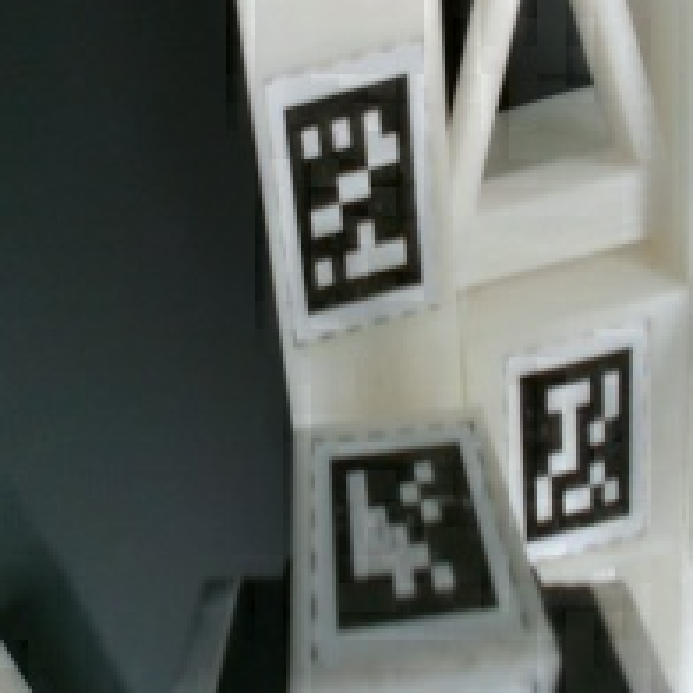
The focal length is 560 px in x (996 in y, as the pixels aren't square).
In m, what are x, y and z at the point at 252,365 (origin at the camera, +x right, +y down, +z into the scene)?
(-0.034, 0.004, 0.204)

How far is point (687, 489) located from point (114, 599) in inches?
8.00

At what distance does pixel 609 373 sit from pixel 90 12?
6.33 inches

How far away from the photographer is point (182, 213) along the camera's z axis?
7.54 inches

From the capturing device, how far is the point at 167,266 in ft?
0.642

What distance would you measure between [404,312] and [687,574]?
6.5 cm

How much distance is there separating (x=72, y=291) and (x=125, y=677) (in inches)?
3.76

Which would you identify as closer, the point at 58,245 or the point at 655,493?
the point at 655,493

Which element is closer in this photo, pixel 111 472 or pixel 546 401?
pixel 546 401

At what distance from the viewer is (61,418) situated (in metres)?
0.209

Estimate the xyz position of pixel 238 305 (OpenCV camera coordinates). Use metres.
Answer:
(-0.038, -0.008, 0.199)

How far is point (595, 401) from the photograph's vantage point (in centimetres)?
10.1

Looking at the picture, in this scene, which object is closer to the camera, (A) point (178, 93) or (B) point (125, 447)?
(A) point (178, 93)

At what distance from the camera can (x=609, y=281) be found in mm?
99

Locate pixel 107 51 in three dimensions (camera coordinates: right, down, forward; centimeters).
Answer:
(-7.5, -5.2, 18.0)

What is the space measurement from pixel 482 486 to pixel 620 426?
0.042 meters

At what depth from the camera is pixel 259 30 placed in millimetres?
87

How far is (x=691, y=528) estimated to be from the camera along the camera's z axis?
0.104 meters

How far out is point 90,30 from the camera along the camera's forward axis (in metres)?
0.178

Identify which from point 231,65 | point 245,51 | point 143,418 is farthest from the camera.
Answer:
point 143,418

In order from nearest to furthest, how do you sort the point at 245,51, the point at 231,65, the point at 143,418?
the point at 245,51, the point at 231,65, the point at 143,418

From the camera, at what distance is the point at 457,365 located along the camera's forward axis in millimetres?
100

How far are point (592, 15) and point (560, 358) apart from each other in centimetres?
3.4
